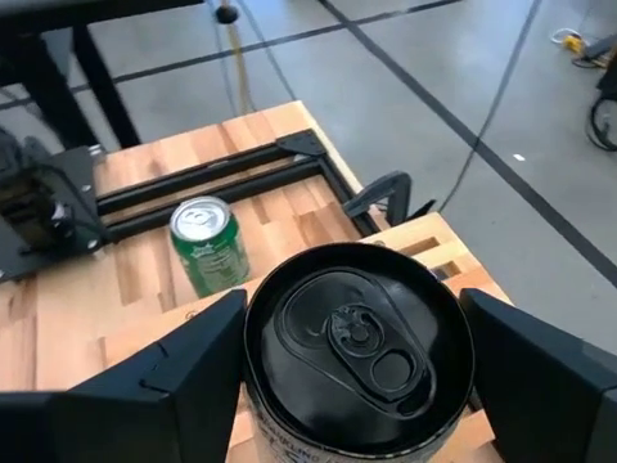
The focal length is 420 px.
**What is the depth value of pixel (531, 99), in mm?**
Maybe 2110 mm.

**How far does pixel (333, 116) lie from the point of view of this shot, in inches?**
It's roughly 82.7 in from the lens.

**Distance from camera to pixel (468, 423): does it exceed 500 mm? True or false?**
False.

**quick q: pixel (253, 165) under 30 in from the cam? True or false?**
True.

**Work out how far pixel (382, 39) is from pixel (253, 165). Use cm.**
~230.3 cm

